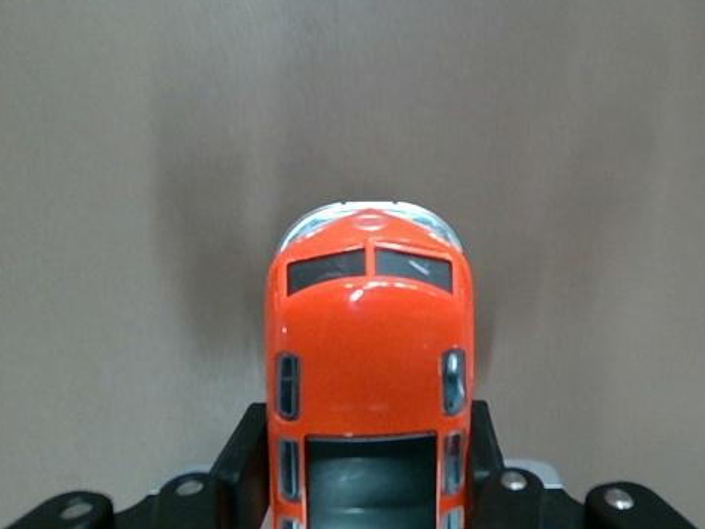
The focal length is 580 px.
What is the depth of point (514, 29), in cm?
16.3
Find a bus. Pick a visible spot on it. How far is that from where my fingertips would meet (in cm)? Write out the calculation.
Where the fingertips would meet: at (368, 431), depth ≈ 16.4 cm
Bus: at (368, 310), depth ≈ 11.7 cm
Ahead = object depth - fingertip depth = 11.7 - 16.4 = -4.7 cm
Right of the fingertips ≈ 0.3 cm
Down from the fingertips ≈ -4.3 cm
Straight-line distance = √(ahead² + right² + down²) = √((-4.7)² + 0.3² + (-4.3)²) = 6.4 cm
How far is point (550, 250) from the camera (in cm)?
17.1
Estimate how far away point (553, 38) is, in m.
0.16
